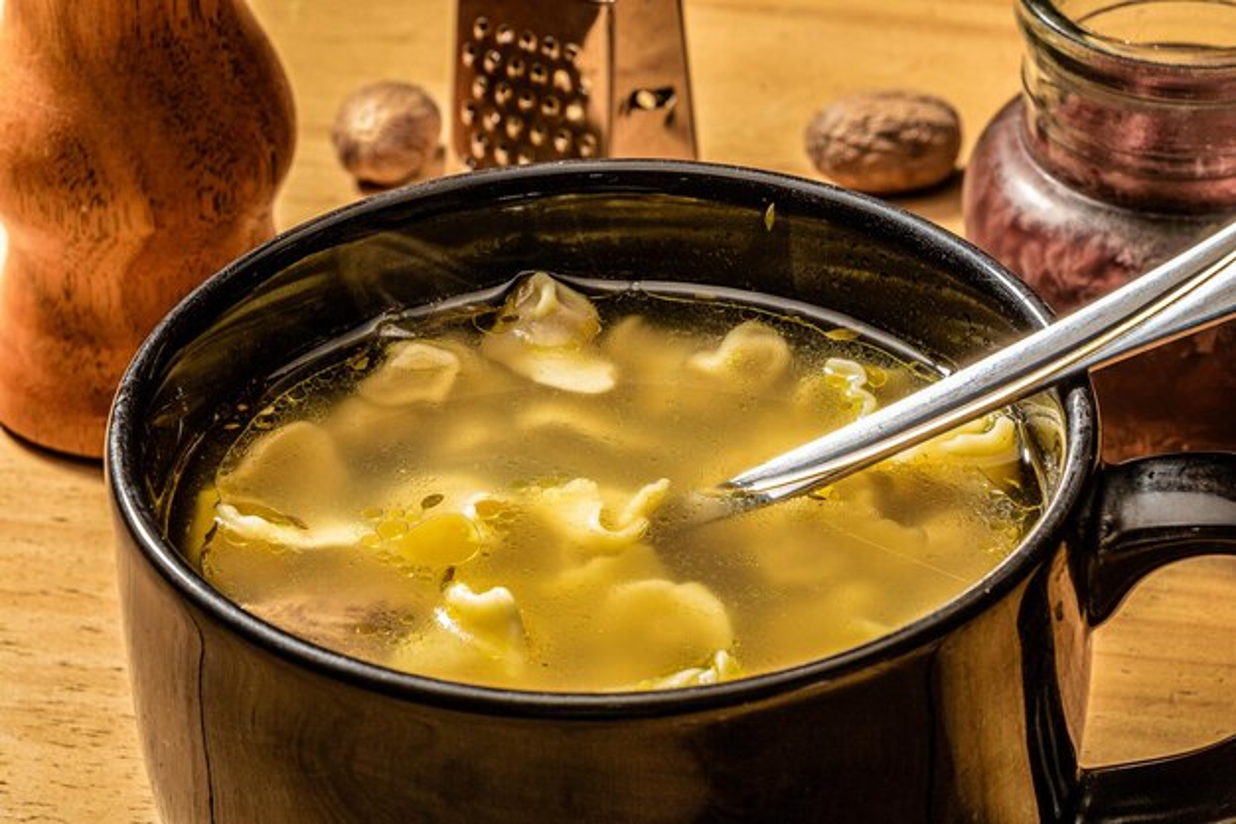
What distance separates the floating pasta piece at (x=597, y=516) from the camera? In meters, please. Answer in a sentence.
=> The depth of the floating pasta piece at (x=597, y=516) is 0.389 m.
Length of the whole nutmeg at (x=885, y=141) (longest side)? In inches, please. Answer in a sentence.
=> The physical length of the whole nutmeg at (x=885, y=141) comes to roughly 1.1 in.
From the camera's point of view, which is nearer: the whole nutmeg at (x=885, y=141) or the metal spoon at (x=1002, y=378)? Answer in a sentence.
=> Between the metal spoon at (x=1002, y=378) and the whole nutmeg at (x=885, y=141), the nearer to the camera turns out to be the metal spoon.
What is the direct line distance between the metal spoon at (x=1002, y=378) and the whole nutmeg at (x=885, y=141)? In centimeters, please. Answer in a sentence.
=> The metal spoon at (x=1002, y=378) and the whole nutmeg at (x=885, y=141) sit about 19.9 cm from each other.
